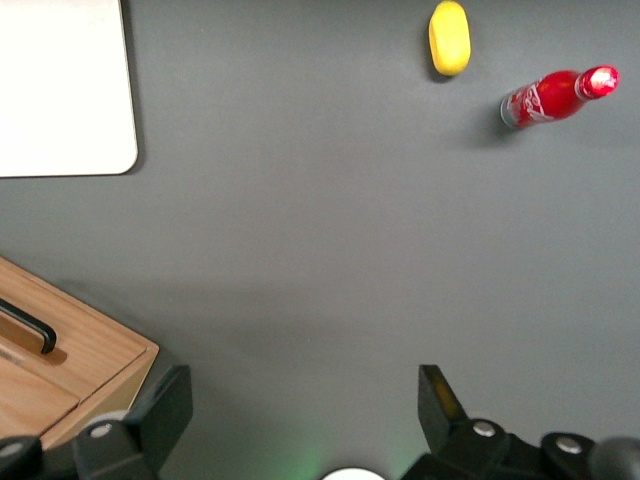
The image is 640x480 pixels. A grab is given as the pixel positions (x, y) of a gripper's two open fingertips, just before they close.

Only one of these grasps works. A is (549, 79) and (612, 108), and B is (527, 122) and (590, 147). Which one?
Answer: A

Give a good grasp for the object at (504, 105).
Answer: [[561, 62], [606, 111]]

